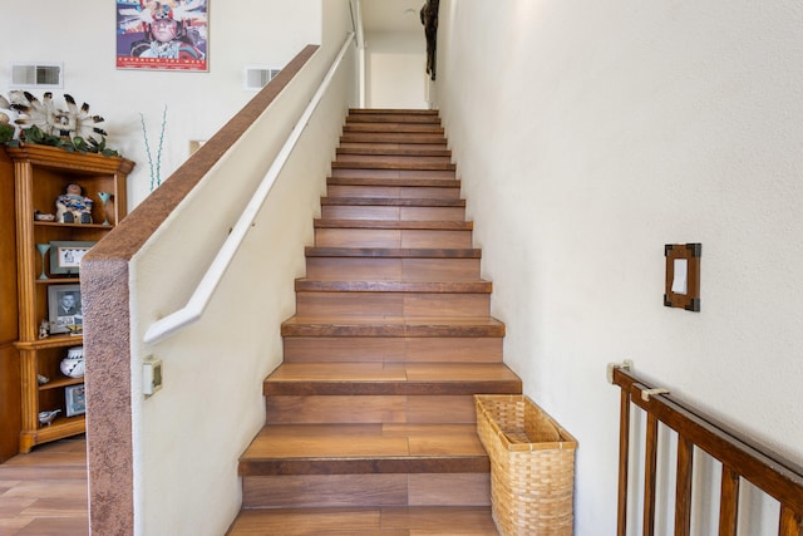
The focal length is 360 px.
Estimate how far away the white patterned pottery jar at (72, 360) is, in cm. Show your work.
Edges: (73, 346), (73, 378)
Actual size ≈ 18.9 cm
Size in the image = 378 - 346 = 32 px
Distance = focal length · actual size / size in the image = 360 · 18.9 / 32 = 212.6 cm
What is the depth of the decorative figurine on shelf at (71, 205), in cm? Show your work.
Edges: (74, 182), (74, 223)
Actual size ≈ 24.7 cm
Size in the image = 223 - 182 = 41 px
Distance = focal length · actual size / size in the image = 360 · 24.7 / 41 = 216.9 cm
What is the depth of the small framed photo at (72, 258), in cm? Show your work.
Edges: (49, 243), (94, 243)
Actual size ≈ 26.9 cm
Size in the image = 94 - 49 = 45 px
Distance = focal length · actual size / size in the image = 360 · 26.9 / 45 = 215.2 cm
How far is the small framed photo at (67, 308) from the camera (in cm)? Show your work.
Edges: (64, 284), (64, 333)
Actual size ≈ 29.1 cm
Size in the image = 333 - 284 = 49 px
Distance = focal length · actual size / size in the image = 360 · 29.1 / 49 = 213.8 cm
